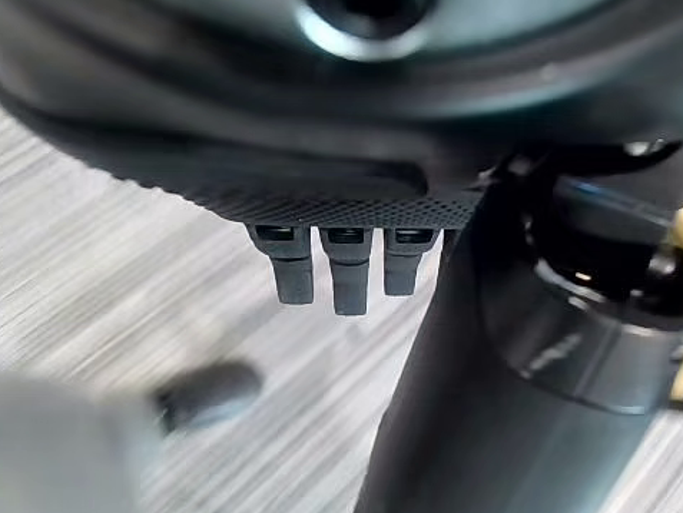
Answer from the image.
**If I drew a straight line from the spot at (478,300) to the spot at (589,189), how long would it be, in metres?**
About 0.020 metres, straight-line.

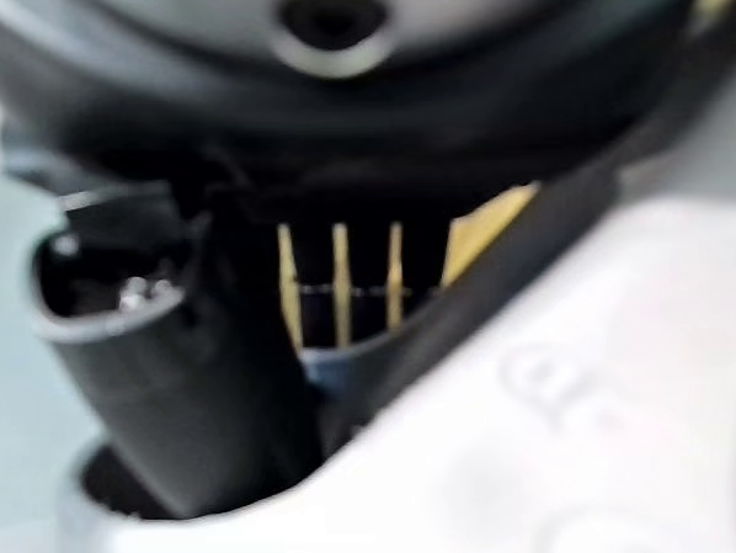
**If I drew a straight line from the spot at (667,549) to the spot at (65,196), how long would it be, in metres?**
About 0.130 metres, straight-line.

